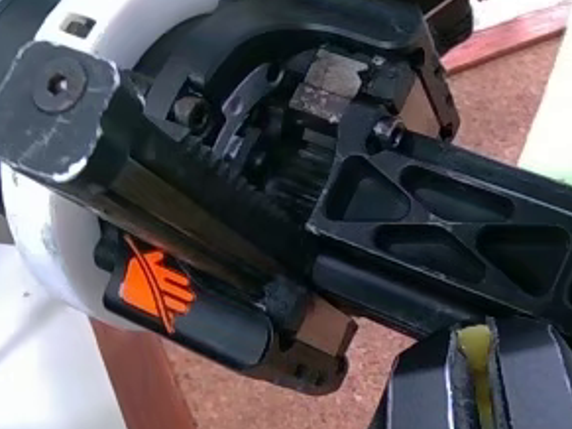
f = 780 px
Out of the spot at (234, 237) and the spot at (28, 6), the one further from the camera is the spot at (28, 6).
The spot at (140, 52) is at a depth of 119mm.
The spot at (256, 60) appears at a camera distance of 120mm.
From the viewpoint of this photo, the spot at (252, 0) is 122mm away.
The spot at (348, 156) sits 113mm from the camera.
